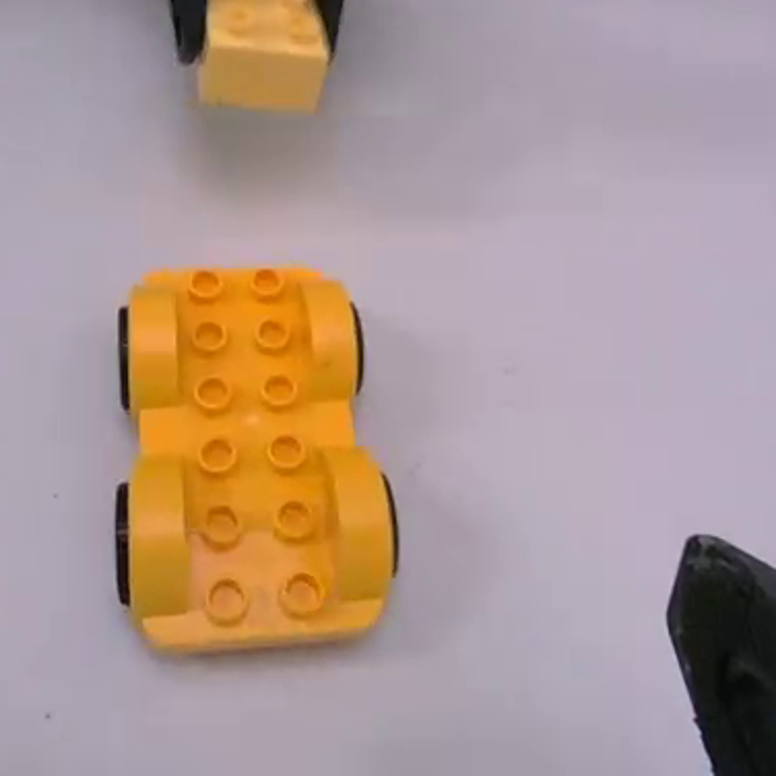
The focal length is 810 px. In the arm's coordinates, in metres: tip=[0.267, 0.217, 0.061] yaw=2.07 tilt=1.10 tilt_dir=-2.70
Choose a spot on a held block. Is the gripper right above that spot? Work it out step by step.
Held block: pixel (267, 65)
Going straight down, the gripper lands at: (232, 728)
Error right in the picture ~ 0.001 m
Error up in the picture ~ 0.144 m
Picture right, in the arm's axes = (cos(yaw), sin(yaw)) = (cos(2.07), sin(2.07)) = (-0.479, 0.878)
Picture up, in the arm's axes = (-sin(yaw), cos(yaw)) = (-0.878, -0.479)
Move = error right * picture right + error up * picture up = 0.001 * (-0.479, 0.878) + 0.144 * (-0.878, -0.479) = (-0.127, -0.068) m
Target = tip + move = (0.267, 0.217) + (-0.127, -0.068) = (0.140, 0.149) m
Length of the move = sqrt((-0.127)**2 + (-0.068)**2) = 0.144 m
Lined up (within 0.02 m)? 0.144 >= 0.02, so no
